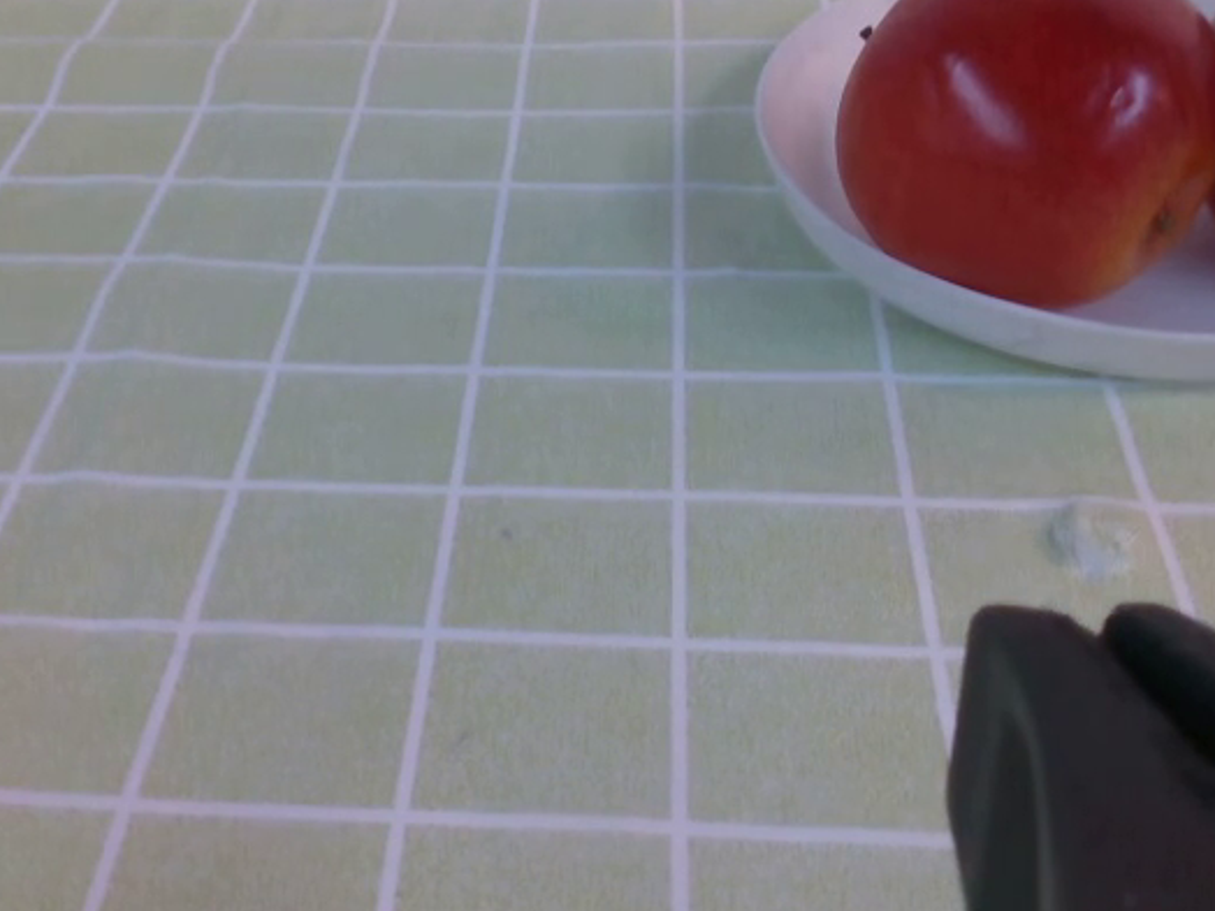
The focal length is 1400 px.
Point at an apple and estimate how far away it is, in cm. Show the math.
Position in the image: (1042, 100)
Endpoints: (866, 42), (1208, 190)
Size in pixels = sqrt((1208 - 866)^2 + (190 - 42)^2) = 373 px
Real size: about 8.0 cm
Depth = focal length * real size / size in pixels = 1400 * 8.0 / 373 = 30.0 cm
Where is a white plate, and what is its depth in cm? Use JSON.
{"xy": [1206, 316], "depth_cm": 32.8}
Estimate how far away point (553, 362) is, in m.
0.331
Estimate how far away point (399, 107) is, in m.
0.423
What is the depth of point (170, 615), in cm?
27.9
